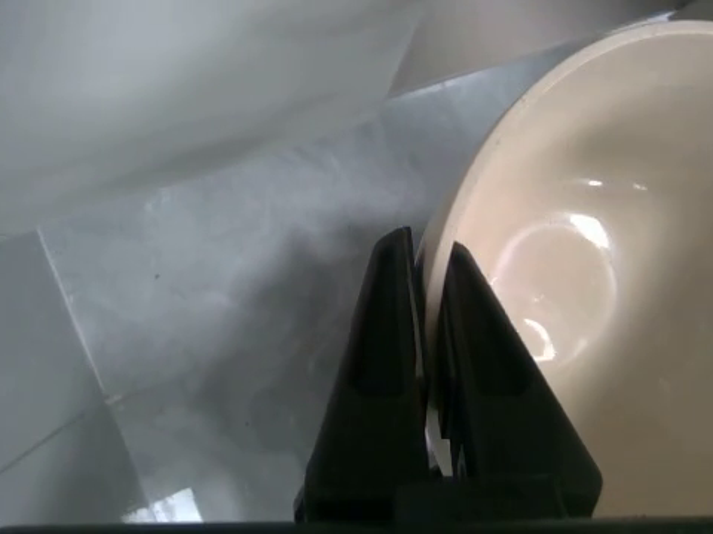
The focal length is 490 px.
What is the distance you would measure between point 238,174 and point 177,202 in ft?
0.27

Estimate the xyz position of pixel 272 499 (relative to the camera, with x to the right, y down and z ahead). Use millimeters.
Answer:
(-115, 321, 672)

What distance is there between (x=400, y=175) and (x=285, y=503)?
1.565ft

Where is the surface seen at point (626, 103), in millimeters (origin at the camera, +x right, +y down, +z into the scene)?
(75, -45, 130)

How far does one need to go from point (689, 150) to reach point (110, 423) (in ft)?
2.21

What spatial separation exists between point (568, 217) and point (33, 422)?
54.6cm

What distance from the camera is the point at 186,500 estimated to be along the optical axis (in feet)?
2.15

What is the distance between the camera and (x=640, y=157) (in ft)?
0.48

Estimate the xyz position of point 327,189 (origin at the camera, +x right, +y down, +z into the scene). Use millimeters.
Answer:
(-36, -100, 626)

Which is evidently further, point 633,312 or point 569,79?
point 633,312

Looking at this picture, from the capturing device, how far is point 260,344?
641mm

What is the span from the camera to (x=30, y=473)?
1.552 ft

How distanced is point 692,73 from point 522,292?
7.8cm

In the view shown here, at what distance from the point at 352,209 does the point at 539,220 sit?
482mm

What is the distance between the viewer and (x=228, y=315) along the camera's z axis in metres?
0.63

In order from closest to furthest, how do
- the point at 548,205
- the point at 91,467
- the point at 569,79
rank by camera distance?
the point at 569,79 → the point at 548,205 → the point at 91,467

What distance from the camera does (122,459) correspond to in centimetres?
62.5

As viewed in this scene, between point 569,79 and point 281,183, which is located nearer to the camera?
point 569,79

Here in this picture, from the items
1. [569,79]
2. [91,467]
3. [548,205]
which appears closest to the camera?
[569,79]

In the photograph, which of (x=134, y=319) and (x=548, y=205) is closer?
(x=548, y=205)

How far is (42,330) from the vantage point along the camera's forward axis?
21.39 inches

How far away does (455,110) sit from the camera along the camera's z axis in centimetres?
63.3

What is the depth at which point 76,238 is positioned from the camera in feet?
1.95
